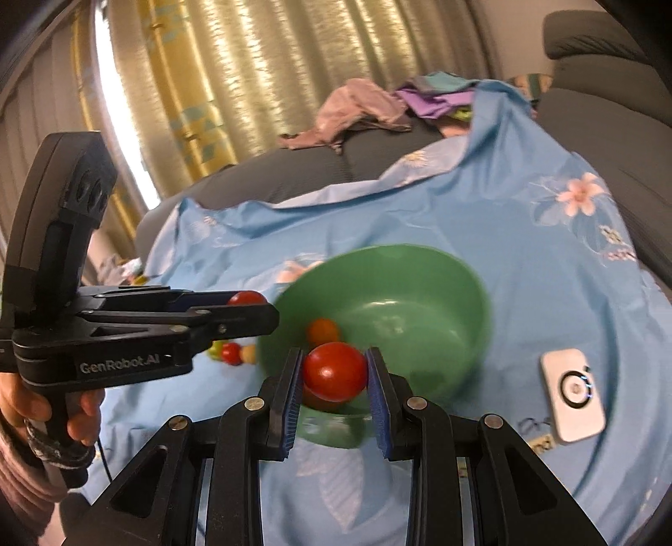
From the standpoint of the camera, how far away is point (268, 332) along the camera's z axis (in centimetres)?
14.4

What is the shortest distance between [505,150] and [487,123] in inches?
3.12

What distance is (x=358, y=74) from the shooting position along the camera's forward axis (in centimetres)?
80.8

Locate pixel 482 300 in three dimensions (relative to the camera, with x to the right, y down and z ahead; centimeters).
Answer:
(11.3, 0.9, 17.5)

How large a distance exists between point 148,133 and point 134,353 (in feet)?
4.23

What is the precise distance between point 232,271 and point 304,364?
458mm

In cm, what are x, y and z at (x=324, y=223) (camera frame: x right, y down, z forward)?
(-2.3, -14.6, 57.4)

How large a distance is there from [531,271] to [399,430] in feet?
1.16

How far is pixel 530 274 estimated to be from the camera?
11.41 inches

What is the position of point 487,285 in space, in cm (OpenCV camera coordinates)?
(19.9, -0.4, 29.6)

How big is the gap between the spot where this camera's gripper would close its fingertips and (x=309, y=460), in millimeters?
126

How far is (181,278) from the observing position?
0.59 m

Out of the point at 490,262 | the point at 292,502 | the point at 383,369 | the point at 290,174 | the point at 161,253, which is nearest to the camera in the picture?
the point at 383,369

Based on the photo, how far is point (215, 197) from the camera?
2.107 feet

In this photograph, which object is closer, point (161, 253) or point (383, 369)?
point (383, 369)

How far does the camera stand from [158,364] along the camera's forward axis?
0.07m

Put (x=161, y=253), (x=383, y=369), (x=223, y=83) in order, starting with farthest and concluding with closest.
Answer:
(x=223, y=83) → (x=161, y=253) → (x=383, y=369)

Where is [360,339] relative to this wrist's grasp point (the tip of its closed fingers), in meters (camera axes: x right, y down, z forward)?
(0.027, 0.020, 0.153)

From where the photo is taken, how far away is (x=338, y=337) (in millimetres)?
271

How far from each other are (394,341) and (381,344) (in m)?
0.01

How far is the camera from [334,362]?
0.10 m

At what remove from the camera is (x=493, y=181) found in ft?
1.58

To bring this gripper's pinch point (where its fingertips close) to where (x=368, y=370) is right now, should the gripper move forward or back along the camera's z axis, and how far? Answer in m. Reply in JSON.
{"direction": "back", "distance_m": 0.022}

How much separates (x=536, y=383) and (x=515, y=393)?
0.03 meters

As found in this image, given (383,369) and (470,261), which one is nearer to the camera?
(383,369)

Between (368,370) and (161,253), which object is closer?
(368,370)

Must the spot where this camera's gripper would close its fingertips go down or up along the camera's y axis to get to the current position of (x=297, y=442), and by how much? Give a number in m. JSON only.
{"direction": "down", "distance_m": 0.102}
